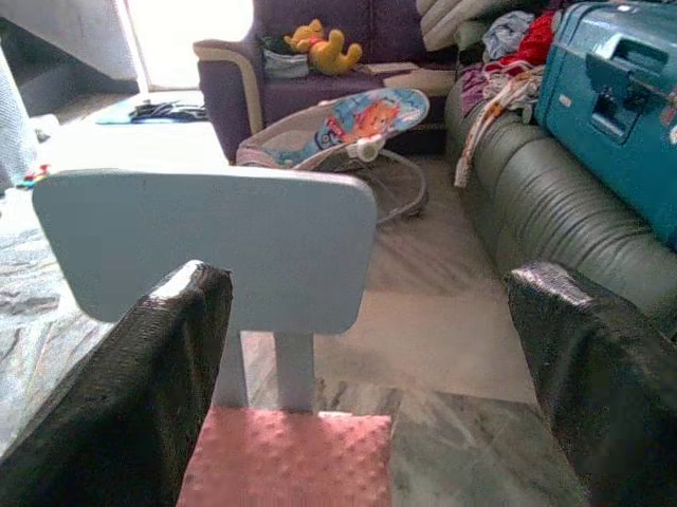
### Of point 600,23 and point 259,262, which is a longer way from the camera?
It would be point 600,23.

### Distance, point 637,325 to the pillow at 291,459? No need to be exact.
Looks like 47 centimetres.

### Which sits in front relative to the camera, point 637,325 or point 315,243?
Point 637,325 sits closer.

